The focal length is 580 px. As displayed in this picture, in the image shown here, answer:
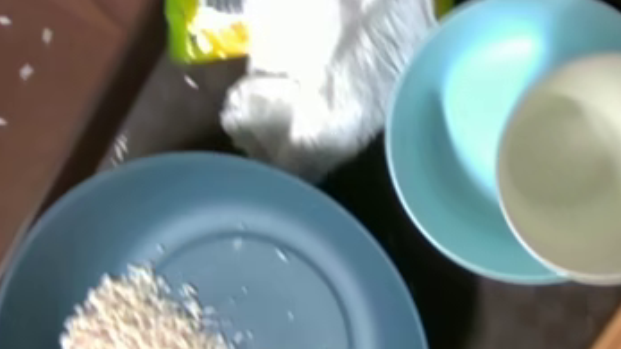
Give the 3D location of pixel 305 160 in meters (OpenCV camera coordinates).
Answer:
(-0.001, -0.006, 0.273)

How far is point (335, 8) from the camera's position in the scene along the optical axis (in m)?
0.241

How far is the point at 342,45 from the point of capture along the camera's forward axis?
0.807 feet

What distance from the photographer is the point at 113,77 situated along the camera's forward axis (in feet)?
1.032

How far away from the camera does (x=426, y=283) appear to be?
0.940 ft

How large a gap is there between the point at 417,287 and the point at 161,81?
0.166 m

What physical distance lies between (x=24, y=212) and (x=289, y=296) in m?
0.151

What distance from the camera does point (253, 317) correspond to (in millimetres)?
306

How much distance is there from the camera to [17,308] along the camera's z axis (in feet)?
0.952

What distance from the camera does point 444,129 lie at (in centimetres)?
27.2

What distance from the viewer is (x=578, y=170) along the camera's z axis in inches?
9.59

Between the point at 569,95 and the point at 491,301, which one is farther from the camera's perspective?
the point at 491,301

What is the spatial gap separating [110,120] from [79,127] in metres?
0.018

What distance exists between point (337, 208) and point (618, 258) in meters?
0.111

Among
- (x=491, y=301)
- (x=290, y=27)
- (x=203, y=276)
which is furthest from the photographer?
(x=203, y=276)

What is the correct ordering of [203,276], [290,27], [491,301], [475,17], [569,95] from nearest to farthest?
1. [569,95]
2. [475,17]
3. [290,27]
4. [491,301]
5. [203,276]

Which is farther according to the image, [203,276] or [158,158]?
[203,276]

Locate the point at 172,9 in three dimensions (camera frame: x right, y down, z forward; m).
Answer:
(-0.062, -0.077, 0.287)

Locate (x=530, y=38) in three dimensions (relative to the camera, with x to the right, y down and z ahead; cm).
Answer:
(9.4, -5.8, 23.7)

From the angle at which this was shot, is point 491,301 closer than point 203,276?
Yes

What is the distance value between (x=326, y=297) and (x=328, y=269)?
0.052 feet

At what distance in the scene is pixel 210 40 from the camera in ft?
0.926

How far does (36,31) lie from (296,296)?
19.4 centimetres
